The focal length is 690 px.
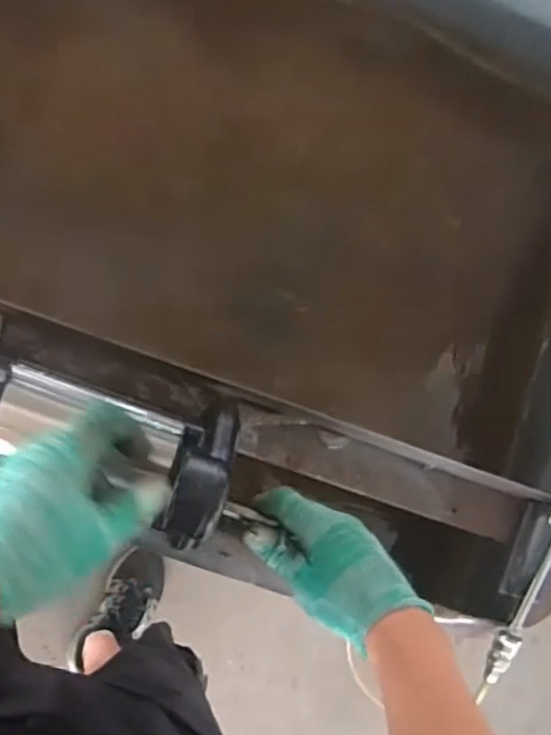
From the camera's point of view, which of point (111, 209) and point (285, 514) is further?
point (111, 209)

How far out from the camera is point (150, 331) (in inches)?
32.24

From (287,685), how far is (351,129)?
41.33 inches

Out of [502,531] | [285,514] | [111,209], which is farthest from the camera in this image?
[111,209]

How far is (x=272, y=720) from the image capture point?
135.7 centimetres

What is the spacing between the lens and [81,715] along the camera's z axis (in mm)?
387

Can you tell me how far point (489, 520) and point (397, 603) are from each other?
8.02 inches

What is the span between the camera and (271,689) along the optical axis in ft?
4.483

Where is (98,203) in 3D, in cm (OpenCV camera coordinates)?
(-19.9, -16.7, 80.7)

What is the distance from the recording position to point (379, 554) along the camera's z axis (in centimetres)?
50.8

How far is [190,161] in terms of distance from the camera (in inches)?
32.74

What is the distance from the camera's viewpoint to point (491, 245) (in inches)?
31.54

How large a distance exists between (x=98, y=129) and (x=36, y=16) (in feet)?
0.360

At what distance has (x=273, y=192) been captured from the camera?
0.836 metres

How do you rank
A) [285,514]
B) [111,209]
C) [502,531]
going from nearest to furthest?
1. [285,514]
2. [502,531]
3. [111,209]

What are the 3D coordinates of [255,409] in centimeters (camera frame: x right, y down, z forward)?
(-2.0, 4.3, 61.4)

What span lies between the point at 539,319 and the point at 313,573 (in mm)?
473

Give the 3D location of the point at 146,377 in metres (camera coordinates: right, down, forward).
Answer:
(-0.114, 0.015, 0.606)

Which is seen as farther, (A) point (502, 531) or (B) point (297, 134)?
(B) point (297, 134)

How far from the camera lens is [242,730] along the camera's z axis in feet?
4.476

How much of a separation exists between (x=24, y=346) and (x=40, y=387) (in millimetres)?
94

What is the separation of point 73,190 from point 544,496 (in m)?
0.572
